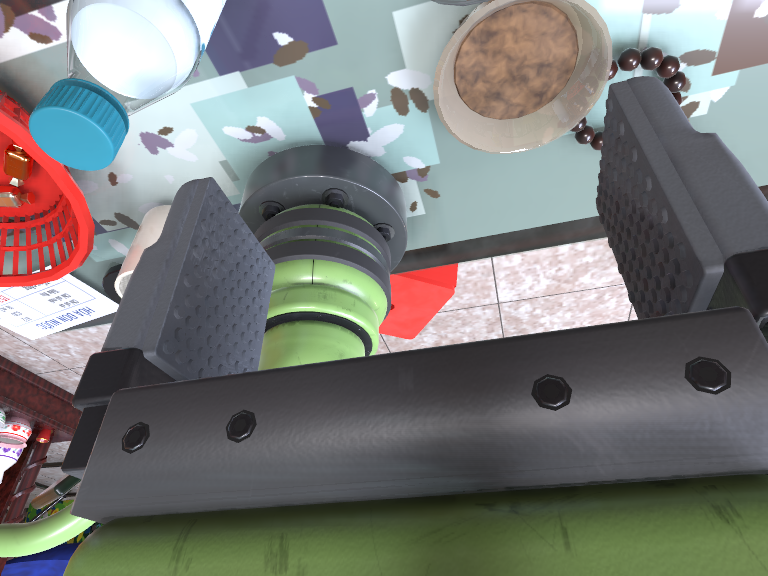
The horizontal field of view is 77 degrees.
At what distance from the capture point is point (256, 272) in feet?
0.452

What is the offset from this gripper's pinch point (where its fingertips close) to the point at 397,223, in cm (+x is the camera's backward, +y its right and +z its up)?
(-36.0, 0.7, 3.9)

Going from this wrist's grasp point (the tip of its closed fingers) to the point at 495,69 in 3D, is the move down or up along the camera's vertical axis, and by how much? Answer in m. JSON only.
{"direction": "up", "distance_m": 0.153}

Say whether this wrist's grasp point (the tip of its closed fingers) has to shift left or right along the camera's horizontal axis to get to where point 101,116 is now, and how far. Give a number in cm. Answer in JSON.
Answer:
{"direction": "left", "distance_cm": 12.3}

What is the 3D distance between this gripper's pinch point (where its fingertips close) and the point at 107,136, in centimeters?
14.5

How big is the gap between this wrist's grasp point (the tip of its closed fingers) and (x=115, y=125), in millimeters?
149

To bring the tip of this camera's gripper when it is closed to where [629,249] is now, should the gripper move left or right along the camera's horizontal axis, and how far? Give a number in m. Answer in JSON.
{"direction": "right", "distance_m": 0.047}

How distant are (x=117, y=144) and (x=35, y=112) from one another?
0.029m

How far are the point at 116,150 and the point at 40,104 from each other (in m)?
0.030

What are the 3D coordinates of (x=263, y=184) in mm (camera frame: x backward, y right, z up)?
(-453, -112, 97)

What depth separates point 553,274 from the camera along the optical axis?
4.545ft

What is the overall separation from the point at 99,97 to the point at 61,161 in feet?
0.109

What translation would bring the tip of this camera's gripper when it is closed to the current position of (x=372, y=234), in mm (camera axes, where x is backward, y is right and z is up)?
(-324, -18, 24)

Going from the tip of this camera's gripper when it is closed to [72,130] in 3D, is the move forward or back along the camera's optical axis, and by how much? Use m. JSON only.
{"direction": "forward", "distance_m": 0.068}

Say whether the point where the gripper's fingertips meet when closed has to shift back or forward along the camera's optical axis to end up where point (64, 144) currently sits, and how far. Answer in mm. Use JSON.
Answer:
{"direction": "forward", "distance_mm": 73}

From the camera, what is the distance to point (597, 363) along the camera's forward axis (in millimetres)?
62

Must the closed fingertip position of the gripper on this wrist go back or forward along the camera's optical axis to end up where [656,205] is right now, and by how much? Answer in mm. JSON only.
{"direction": "back", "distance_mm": 41}

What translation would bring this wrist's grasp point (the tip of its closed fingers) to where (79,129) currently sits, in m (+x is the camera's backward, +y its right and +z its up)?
(-0.068, -0.130, 0.038)

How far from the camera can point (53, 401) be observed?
6.337 ft

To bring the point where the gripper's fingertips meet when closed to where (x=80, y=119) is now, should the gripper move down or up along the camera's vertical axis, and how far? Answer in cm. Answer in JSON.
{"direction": "up", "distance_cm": 4.1}
